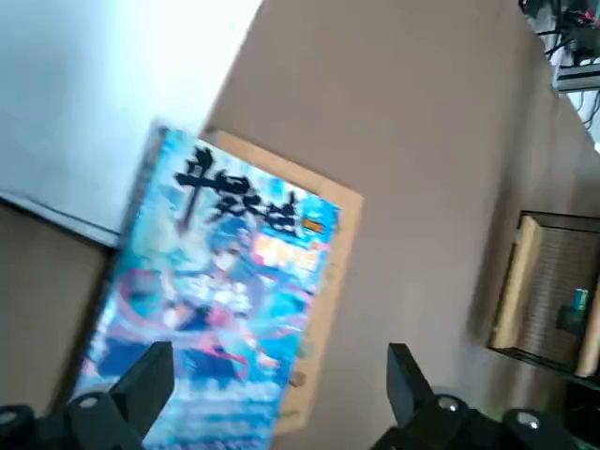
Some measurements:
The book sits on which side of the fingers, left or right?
Left
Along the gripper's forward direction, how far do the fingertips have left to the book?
Approximately 7.8 cm
